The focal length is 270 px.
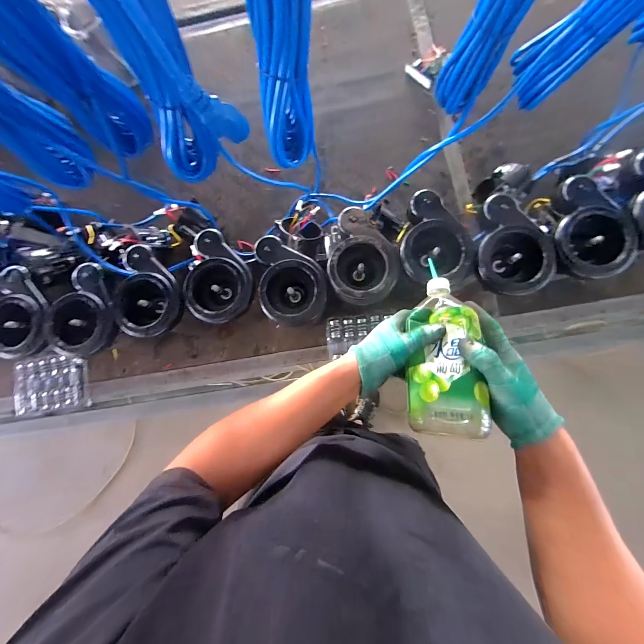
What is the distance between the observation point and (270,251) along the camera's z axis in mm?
481

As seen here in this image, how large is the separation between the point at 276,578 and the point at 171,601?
0.227 ft

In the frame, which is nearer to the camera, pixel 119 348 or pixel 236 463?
pixel 236 463

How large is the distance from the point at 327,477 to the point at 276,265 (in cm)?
33.4

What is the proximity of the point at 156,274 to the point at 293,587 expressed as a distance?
49.5 cm

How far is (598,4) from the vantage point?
0.257 m

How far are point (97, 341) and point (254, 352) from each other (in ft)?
0.957

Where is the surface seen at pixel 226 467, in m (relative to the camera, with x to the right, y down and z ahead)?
(-0.106, 0.162, 0.302)

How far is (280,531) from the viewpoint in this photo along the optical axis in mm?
213

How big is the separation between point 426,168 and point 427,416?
1.921 feet

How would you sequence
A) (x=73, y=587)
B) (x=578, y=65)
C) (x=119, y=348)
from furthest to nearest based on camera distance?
(x=119, y=348)
(x=578, y=65)
(x=73, y=587)

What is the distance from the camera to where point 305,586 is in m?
0.176

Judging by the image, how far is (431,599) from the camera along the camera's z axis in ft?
0.623

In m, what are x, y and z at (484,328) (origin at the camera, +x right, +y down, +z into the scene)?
(0.220, 0.009, 0.368)

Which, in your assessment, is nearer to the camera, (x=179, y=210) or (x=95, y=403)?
(x=179, y=210)

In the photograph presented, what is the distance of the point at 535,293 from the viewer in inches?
24.42

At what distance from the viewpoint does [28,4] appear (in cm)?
21.9

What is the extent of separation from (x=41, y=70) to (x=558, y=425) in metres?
0.626

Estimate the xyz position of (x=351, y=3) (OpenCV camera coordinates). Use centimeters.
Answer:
(7.7, -82.1, 69.9)

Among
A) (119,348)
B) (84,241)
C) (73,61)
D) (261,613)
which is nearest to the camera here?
(261,613)

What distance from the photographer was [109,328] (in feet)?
1.623

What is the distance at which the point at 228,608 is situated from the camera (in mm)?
167

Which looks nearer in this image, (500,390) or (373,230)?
(500,390)
